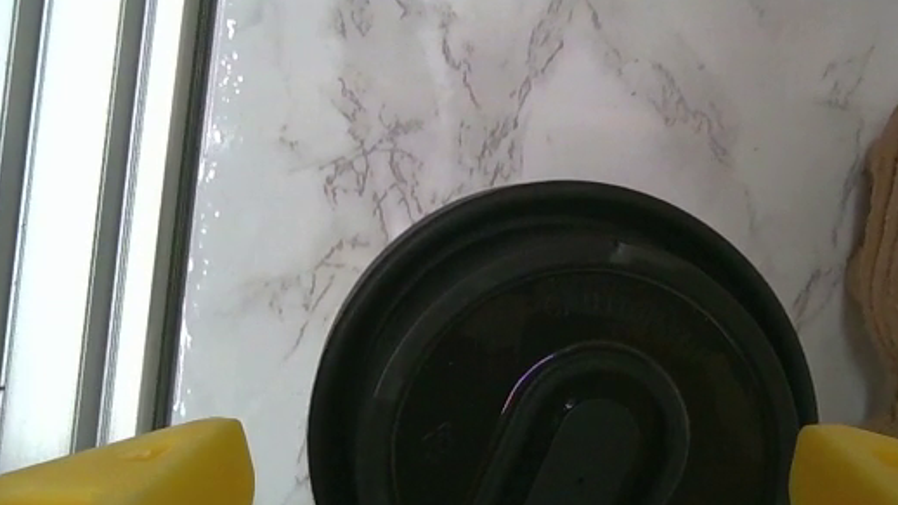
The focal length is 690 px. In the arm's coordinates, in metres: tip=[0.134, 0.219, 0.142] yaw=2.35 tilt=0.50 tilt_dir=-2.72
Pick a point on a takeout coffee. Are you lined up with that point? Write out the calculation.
Takeout coffee: pixel (562, 394)
Where the gripper would land: (509, 427)
Offset right in the picture ≈ 0.008 m
Offset up in the picture ≈ 0.005 m
Picture right, in the arm's axes = (cos(yaw), sin(yaw)) = (cos(2.35), sin(2.35)) = (-0.703, 0.711)
Picture up, in the arm's axes = (-sin(yaw), cos(yaw)) = (-0.711, -0.703)
Move = offset right · picture right + offset up · picture up = 0.008 · (-0.703, 0.711) + 0.005 · (-0.711, -0.703) = (-0.009, 0.002) m
New position = tip + move = (0.134, 0.219) + (-0.009, 0.002) = (0.125, 0.221) m
Distance to move = √((-0.009)² + 0.002²) = 0.009 m
Lined up (within 0.02 m)? 0.009 < 0.02, so yes
